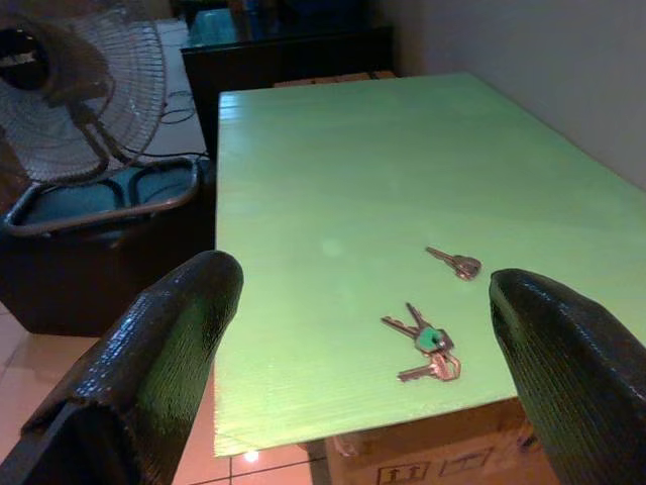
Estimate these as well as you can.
whether point x=582, y=341 is farther from the viewer than point x=291, y=465
Answer yes or no.
=> No
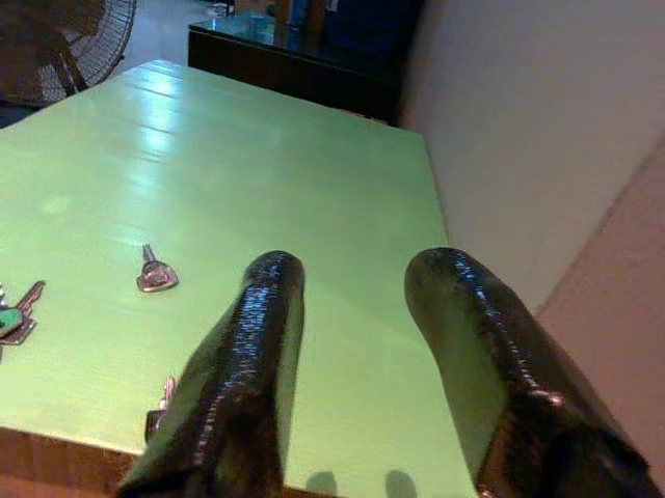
whether point x=284, y=160 is farther from the viewer than point x=329, y=420
Answer yes or no.
=> Yes
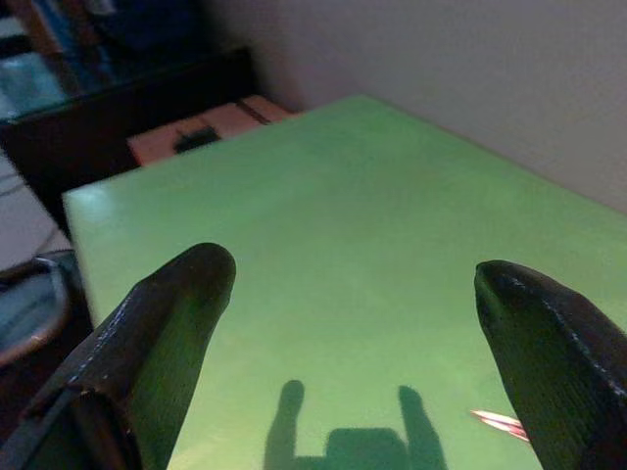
whether point x=287, y=81 is farther from the viewer than point x=88, y=289
Answer yes or no.
=> Yes
